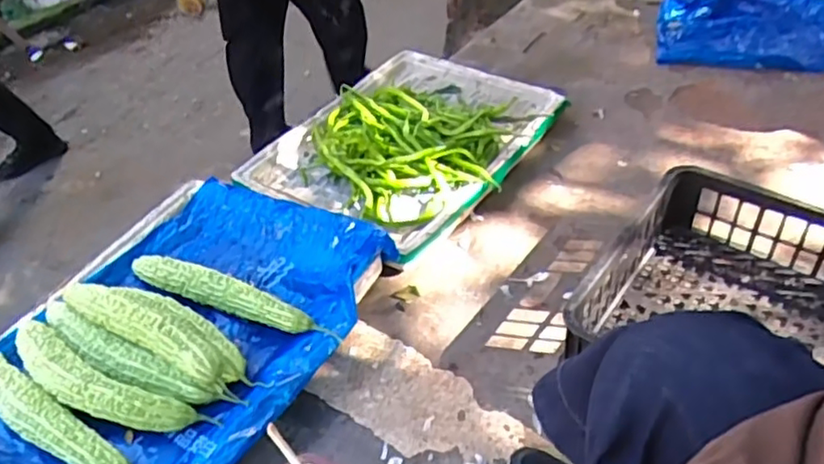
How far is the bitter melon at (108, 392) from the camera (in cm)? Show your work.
Endpoints: (28, 321), (212, 422)
Physical span ≈ 29.3 cm
Span in the image = √((212 - 28)² + (422 - 321)²) = 210 px
Focal length ≈ 640 px
Distance = focal length · physical span / span in the image = 640 · 29.3 / 210 = 89.3 cm
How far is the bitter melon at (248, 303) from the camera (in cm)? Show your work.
Endpoints: (131, 267), (342, 339)
Physical span ≈ 35.0 cm
Span in the image = √((342 - 131)² + (339 - 267)²) = 223 px
Distance = focal length · physical span / span in the image = 640 · 35.0 / 223 = 100.4 cm
